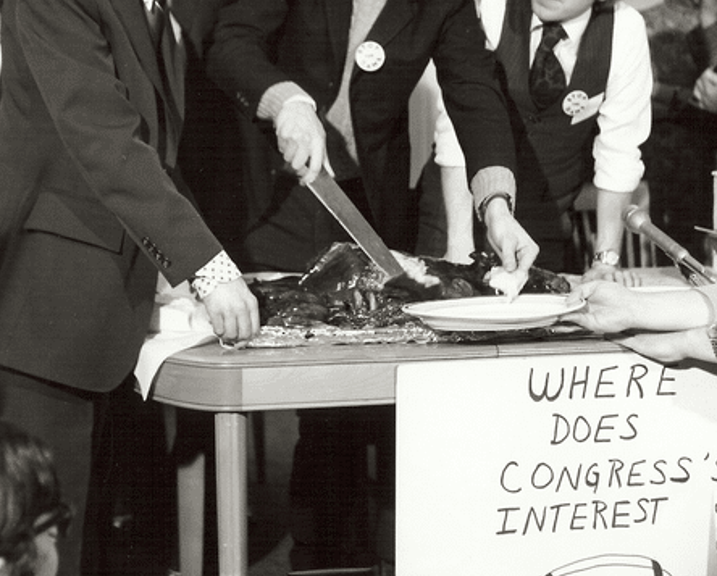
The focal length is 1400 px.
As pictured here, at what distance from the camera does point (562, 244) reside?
10.9ft

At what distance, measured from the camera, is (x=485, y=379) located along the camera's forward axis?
7.64 ft

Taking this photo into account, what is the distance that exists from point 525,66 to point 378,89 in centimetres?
38

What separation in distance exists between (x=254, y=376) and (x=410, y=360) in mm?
259

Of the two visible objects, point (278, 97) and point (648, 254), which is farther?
point (648, 254)

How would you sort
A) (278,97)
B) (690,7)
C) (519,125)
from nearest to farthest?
(278,97) → (519,125) → (690,7)

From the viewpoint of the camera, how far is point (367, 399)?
2.30 meters

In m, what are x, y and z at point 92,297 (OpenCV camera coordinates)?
(-0.44, 0.02, 2.33)

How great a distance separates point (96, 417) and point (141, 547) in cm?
153

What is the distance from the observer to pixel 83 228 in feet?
7.58

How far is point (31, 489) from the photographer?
1536 millimetres

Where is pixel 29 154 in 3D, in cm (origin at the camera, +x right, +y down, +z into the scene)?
(-53, -22, 229)

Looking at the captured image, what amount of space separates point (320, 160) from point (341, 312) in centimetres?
27

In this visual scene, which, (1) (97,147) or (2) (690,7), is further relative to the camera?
(2) (690,7)

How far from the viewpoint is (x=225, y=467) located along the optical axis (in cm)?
232

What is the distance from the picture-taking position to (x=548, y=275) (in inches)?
105

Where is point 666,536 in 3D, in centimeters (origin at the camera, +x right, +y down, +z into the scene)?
(54, 44, 244)

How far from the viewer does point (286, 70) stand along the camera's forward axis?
3.03 metres

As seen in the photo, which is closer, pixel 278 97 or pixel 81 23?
pixel 81 23

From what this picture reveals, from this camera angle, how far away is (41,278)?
2322mm

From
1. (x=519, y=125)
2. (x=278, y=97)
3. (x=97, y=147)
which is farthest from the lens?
(x=519, y=125)

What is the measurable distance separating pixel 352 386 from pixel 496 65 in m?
1.21

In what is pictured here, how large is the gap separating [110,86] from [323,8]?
883 mm
